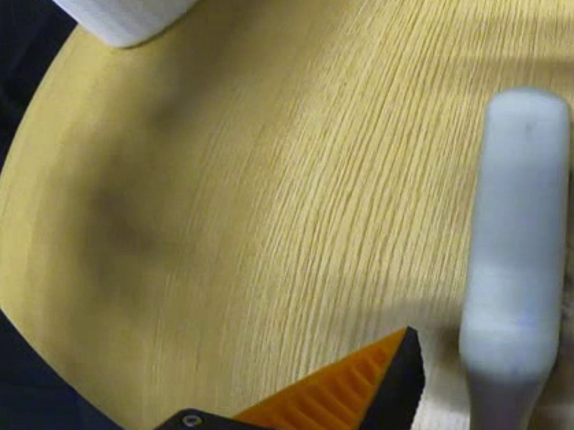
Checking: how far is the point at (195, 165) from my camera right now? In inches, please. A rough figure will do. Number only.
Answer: 9
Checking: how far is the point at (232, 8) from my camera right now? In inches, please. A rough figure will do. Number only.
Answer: 10
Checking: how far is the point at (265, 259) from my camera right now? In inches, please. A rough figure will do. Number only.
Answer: 8
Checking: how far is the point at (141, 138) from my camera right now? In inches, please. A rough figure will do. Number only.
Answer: 11
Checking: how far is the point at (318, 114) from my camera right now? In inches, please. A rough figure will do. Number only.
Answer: 8
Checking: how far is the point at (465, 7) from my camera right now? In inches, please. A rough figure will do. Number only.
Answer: 7
